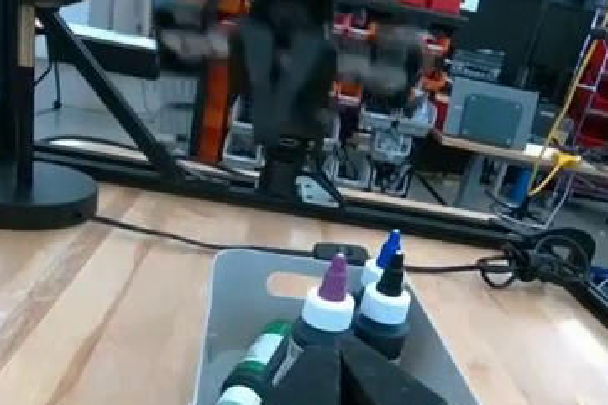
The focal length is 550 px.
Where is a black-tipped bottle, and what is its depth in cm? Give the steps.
Position in the image: (378, 323)
Endpoints: (363, 296), (406, 310)
Apparent size = √((406 - 363)² + (310 - 296)²) = 45 px
True size ≈ 2.6 cm
Distance from the camera = focal length · true size / apparent size = 550 · 2.6 / 45 = 31.8 cm
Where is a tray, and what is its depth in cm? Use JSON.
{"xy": [244, 305], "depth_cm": 39.3}
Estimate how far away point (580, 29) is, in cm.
358.5
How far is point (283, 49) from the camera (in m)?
0.34
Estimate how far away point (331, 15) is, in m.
0.35
